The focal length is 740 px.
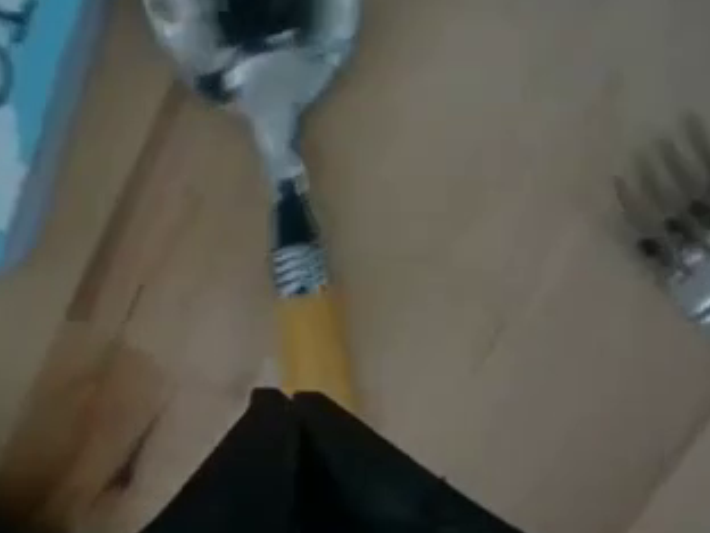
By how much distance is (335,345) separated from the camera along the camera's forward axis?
163 mm

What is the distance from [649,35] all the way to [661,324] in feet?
0.203

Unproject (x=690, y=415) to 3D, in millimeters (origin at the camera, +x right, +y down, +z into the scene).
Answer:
(75, 34, 181)

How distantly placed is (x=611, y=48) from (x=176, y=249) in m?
0.100

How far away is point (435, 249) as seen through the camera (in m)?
0.168

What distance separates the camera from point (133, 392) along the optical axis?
0.168 metres

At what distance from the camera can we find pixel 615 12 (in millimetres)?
161

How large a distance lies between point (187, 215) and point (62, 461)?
0.068 metres

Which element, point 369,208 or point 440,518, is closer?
point 440,518

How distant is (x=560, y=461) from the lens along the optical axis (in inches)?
7.11

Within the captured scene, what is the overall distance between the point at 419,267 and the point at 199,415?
6.2 centimetres

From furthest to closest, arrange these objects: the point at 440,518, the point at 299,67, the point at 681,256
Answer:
the point at 681,256, the point at 299,67, the point at 440,518

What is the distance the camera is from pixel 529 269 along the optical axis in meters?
0.171

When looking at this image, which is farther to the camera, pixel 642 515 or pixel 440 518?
pixel 642 515

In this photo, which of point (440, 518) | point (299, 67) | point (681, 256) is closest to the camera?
point (440, 518)

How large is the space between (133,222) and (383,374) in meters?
0.067

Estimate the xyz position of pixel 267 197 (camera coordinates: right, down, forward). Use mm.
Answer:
(-20, -15, 162)

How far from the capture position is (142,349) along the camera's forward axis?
16.6 centimetres

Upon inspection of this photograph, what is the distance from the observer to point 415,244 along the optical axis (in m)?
0.167

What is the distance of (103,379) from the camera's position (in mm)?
167

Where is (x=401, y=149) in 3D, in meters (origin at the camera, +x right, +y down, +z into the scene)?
(0.009, -0.025, 0.163)

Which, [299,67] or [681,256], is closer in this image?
[299,67]
